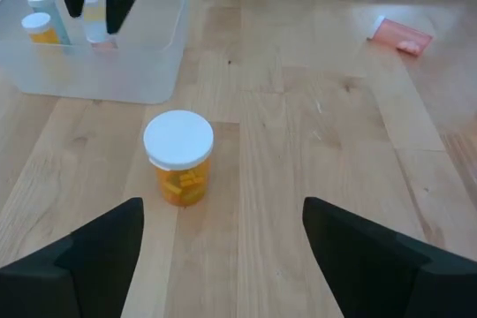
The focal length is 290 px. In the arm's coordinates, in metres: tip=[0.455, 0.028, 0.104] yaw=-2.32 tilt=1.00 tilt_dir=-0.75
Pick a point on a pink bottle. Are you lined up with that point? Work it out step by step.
Pink bottle: at (392, 34)
Going straight down, the gripper lands at: (214, 285)
Gap right in the image ≈ 0.217 m
Gap up in the image ≈ 0.267 m
Image right, in the arm's axes = (cos(yaw), sin(yaw)) = (cos(-2.32), sin(-2.32)) = (-0.681, -0.732)
Image up, in the arm's axes = (-sin(yaw), cos(yaw)) = (0.732, -0.681)
Move = gap right × image right + gap up × image up = 0.217 × (-0.681, -0.732) + 0.267 × (0.732, -0.681) = (0.048, -0.341) m
New position = tip + move = (0.455, 0.028) + (0.048, -0.341) = (0.503, -0.313) m
Distance to move = √(0.048² + (-0.341)²) = 0.344 m
Lined up (within 0.02 m)? 0.344 ≥ 0.02, so no
